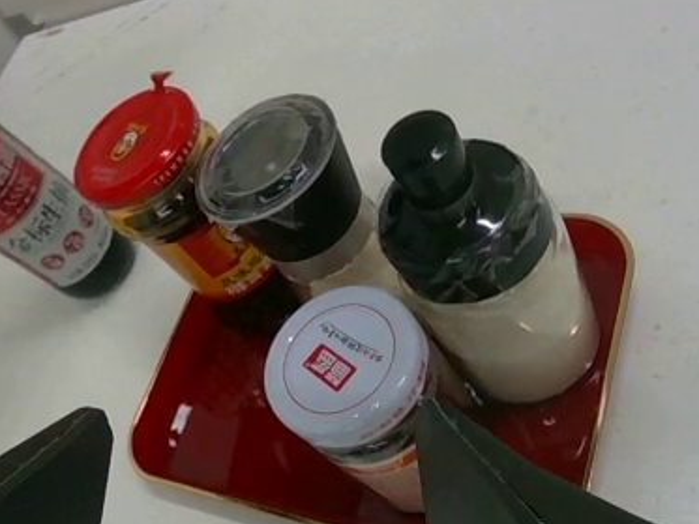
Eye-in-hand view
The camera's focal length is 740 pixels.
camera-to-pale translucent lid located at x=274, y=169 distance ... 0.28 meters.
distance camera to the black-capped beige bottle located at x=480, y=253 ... 0.25 meters.
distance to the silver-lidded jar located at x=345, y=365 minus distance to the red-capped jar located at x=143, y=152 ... -0.06 meters.
